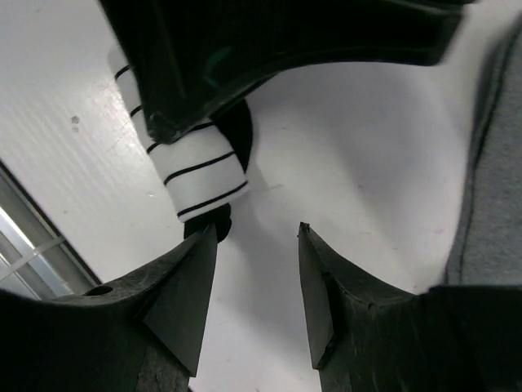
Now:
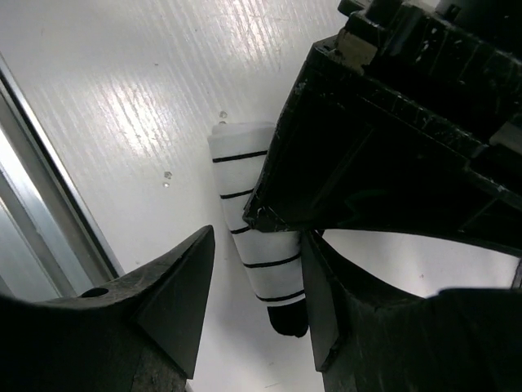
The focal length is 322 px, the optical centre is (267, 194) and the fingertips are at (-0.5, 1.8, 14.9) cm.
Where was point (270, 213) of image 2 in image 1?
[160, 118]
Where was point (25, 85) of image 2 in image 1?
out of view
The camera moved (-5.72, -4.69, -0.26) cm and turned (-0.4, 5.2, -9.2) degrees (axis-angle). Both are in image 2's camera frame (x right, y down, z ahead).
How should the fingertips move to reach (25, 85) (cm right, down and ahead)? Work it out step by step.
Same point in image 1: out of view, so can't triangulate
Depth ≈ 15.3 cm
Right of the camera ≈ -11.7 cm
Down from the camera ≈ -5.3 cm
From the fingertips = (right, down, depth) − fingertips = (-11.7, -5.3, 15.3) − (-0.5, 1.8, 14.9) = (-11.2, -7.1, 0.4) cm
If I closed now, would that point be between the fingertips? no
